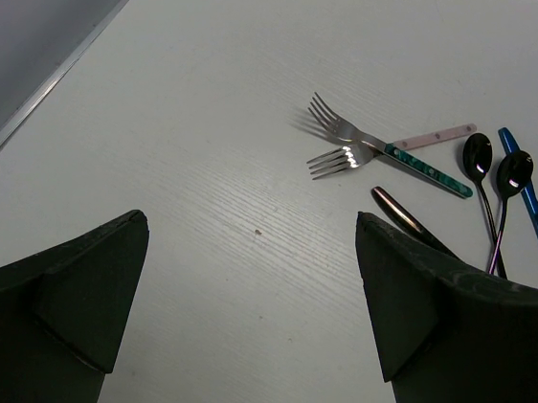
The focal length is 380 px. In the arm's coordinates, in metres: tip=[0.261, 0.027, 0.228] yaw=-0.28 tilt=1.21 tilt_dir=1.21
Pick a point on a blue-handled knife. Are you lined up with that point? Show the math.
Blue-handled knife: pixel (537, 212)
Spot straight below the gripper: (211, 264)
Offset right in the image ≈ 0.369 m
Offset up in the image ≈ 0.064 m
Image right, in the arm's axes = (cos(yaw), sin(yaw)) = (cos(-0.28), sin(-0.28)) = (0.961, -0.276)
Image up, in the arm's axes = (-sin(yaw), cos(yaw)) = (0.276, 0.961)
Move = offset right * image right + offset up * image up = 0.369 * (0.961, -0.276) + 0.064 * (0.276, 0.961) = (0.372, -0.040) m
Goal = tip + move = (0.261, 0.027) + (0.372, -0.040) = (0.633, -0.013) m
Length of the move = sqrt(0.372^2 + (-0.040)^2) = 0.374 m
Lined up (within 0.02 m)? 0.374 >= 0.02, so no
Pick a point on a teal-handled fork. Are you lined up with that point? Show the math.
Teal-handled fork: pixel (340, 127)
Spot straight below the gripper: (211, 264)
Offset right in the image ≈ 0.132 m
Offset up in the image ≈ 0.147 m
Image right, in the arm's axes = (cos(yaw), sin(yaw)) = (cos(-0.28), sin(-0.28)) = (0.961, -0.276)
Image up, in the arm's axes = (-sin(yaw), cos(yaw)) = (0.276, 0.961)
Move = offset right * image right + offset up * image up = 0.132 * (0.961, -0.276) + 0.147 * (0.276, 0.961) = (0.167, 0.105) m
Goal = tip + move = (0.261, 0.027) + (0.167, 0.105) = (0.428, 0.132) m
Length of the move = sqrt(0.167^2 + 0.105^2) = 0.197 m
Lined up (within 0.02 m)? 0.197 >= 0.02, so no
